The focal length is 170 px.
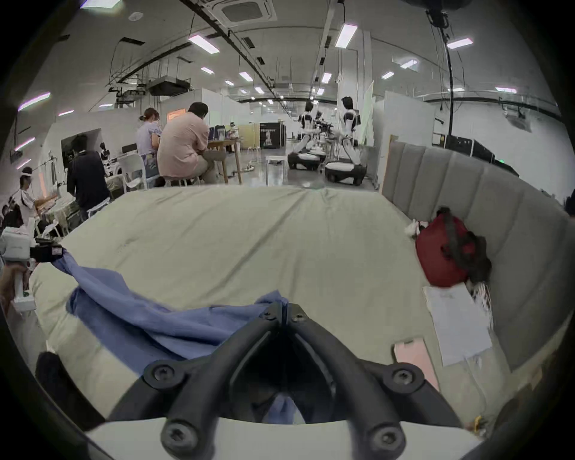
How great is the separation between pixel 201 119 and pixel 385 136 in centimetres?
265.6

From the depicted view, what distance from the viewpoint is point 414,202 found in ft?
2.008

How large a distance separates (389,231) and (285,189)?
563mm

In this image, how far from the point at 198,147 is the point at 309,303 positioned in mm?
1614

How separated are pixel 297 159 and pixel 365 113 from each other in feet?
5.516

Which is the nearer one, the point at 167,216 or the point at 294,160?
the point at 167,216

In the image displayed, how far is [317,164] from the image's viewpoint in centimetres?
340.2

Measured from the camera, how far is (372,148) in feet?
9.064

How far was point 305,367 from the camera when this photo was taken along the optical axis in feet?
0.206

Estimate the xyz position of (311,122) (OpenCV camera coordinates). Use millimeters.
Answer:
(483, -2177, 2963)

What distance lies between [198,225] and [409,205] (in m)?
0.891

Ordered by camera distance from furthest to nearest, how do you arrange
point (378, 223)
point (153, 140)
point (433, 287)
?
1. point (153, 140)
2. point (378, 223)
3. point (433, 287)

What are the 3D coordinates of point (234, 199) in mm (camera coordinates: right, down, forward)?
(-245, -145, 767)

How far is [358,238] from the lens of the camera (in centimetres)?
52.1

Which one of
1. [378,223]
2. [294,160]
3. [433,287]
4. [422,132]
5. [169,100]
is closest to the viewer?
[433,287]

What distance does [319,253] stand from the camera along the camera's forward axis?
1.489 ft

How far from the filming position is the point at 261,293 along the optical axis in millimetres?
335

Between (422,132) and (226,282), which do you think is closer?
(226,282)

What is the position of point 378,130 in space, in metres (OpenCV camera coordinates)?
(1.609, -1.755, 2.392)

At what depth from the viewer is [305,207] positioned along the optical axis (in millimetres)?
704

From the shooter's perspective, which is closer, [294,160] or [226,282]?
[226,282]

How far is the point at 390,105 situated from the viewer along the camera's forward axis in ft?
6.243

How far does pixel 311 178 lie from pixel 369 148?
52.91 inches
